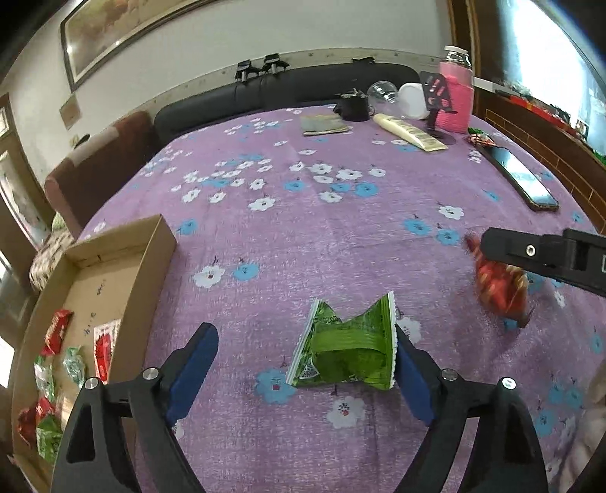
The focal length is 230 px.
| deeper object, point (471, 285) vs point (286, 70) | point (286, 70) |
| point (146, 181) z-depth (metres) | 0.357 |
| point (178, 328) distance from viewpoint (metres) | 0.149 |
| depth of point (319, 254) (metres) | 0.176 |
| z offset point (280, 71) from point (252, 283) (metres) | 0.892 |
